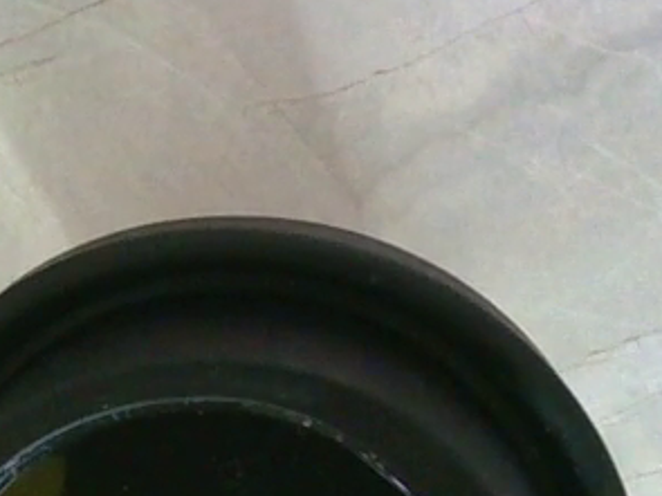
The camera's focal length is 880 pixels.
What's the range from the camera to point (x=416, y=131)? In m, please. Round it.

0.20m

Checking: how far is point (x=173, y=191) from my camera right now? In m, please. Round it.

0.20m

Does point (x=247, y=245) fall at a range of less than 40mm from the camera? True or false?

False

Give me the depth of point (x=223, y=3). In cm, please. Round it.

19cm

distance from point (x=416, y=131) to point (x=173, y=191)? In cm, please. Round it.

5cm

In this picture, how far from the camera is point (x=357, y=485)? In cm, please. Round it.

8cm

